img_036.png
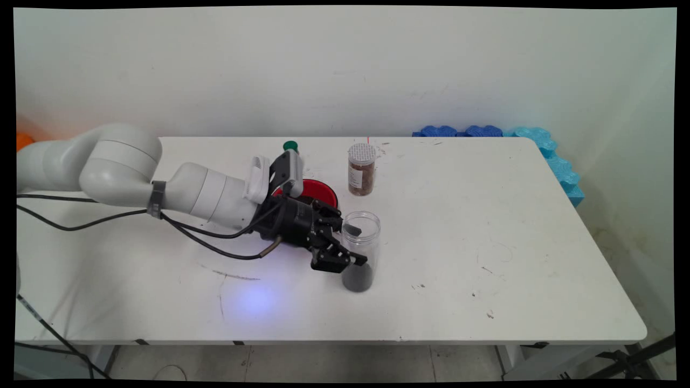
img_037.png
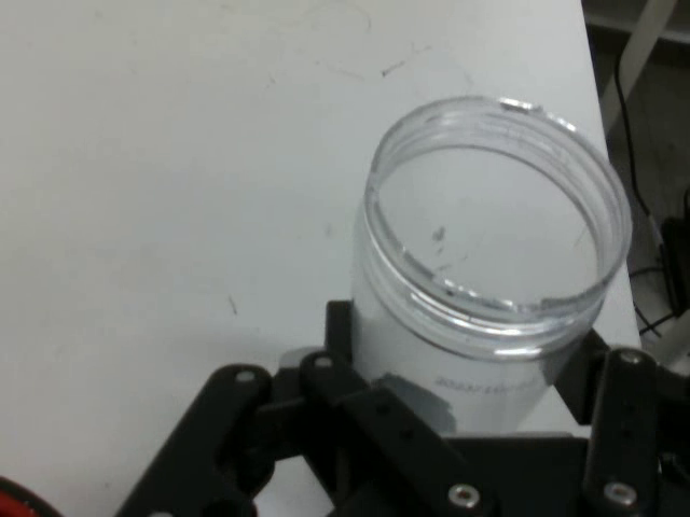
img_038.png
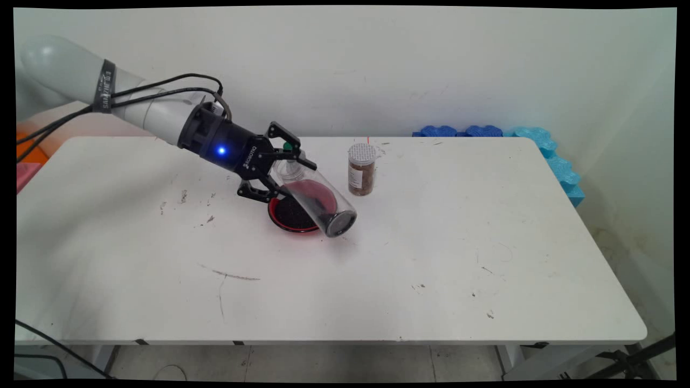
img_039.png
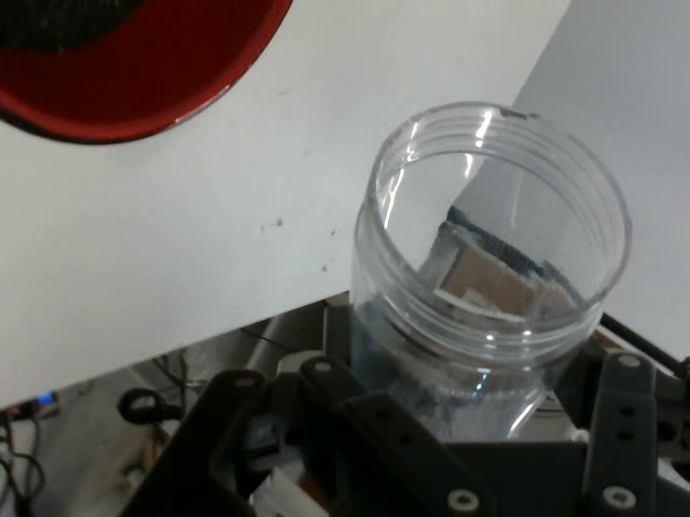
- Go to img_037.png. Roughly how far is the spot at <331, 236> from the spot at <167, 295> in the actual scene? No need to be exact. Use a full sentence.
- The distance of the spot at <331, 236> from the spot at <167, 295> is about 9 centimeters.
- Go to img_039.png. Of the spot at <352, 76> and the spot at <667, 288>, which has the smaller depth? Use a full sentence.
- Of the spot at <352, 76> and the spot at <667, 288>, the shallower in depth is the spot at <352, 76>.
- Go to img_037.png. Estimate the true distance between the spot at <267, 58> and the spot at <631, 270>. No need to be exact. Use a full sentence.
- The spot at <267, 58> and the spot at <631, 270> are 83 centimeters apart.
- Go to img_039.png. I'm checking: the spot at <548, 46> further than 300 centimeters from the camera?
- No.
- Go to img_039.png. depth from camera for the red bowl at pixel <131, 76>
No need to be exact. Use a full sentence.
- Seen from the camera, the red bowl at pixel <131, 76> lies at a depth of 25 centimeters.
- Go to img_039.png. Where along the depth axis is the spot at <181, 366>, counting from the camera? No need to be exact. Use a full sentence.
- From where the picture was taken, the spot at <181, 366> is about 162 centimeters away.
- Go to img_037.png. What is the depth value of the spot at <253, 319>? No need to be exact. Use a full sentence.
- The depth of the spot at <253, 319> is 32 centimeters.
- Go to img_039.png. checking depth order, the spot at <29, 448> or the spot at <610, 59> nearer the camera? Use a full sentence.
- From the camera's viewpoint, the closer of the spot at <29, 448> and the spot at <610, 59> is the spot at <610, 59>.
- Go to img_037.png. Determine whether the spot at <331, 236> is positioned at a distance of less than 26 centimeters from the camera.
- No.
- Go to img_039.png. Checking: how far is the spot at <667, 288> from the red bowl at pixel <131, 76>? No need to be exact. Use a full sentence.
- distance from the spot at <667, 288> to the red bowl at pixel <131, 76> is roughly 102 centimeters
